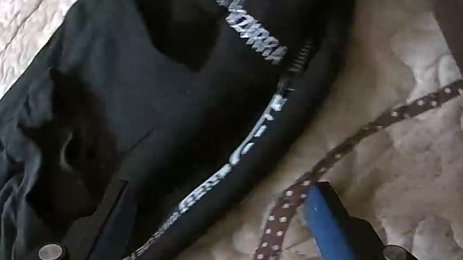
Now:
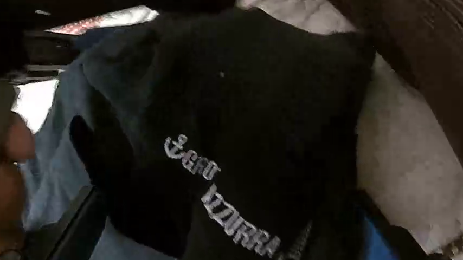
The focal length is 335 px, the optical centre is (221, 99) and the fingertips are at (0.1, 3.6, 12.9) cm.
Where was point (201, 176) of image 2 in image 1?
[227, 3]
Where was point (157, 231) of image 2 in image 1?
[183, 54]
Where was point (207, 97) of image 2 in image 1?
out of view
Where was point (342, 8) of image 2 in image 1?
out of view
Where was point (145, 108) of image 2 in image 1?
out of view
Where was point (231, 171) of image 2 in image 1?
[252, 0]
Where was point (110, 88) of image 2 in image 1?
out of view
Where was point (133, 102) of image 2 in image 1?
out of view
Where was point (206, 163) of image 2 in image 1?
out of view
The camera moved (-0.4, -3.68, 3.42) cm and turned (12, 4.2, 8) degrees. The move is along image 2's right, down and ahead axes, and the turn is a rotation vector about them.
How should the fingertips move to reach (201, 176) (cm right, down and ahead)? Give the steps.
In image 1: (227, 3)
Lens distortion: small
Without the rotation = (227, 3) rotated by (-12, -4.2, -8) degrees = (194, 77)
Disparity in y = 77 - 176 = -99 px
Pixels from centre = 77 - 99 = -22 px
Depth = (focal length * move down - pixels from centre * move ahead) / disparity = (335 * (-3.68) - (-22) * 3.42) / (-99) = (-1232.8 - (-75.24)) / (-99) = -1157.56 / (-99) = 11.7 cm
Right of the camera = (x - centre x) * depth / focal length = (201 - 221) * 11.7 / 335 = -0.7 cm
Down from the camera = (y - centre y) * depth / focal length = (176 - 99) * 11.7 / 335 = 2.7 cm
Offset = (right, down, depth) - fingertips = (-0.7, 2.7, 11.7) - (0.1, 3.6, 12.9) = (-0.8, -0.9, -1.2) cm
Would closing now pinch that exact spot? maybe
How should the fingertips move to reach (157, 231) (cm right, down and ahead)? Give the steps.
In image 1: (183, 54)
Lens distortion: too large to triangulate
Depth by eye ≈ 12.0 cm
Right of the camera ≈ -2.4 cm
Down from the camera ≈ 5.1 cm
Offset = (right, down, depth) - fingertips = (-2.4, 5.1, 12.0) - (0.1, 3.6, 12.9) = (-2.5, 1.5, -0.9) cm
Would closing now pinch that exact spot? maybe
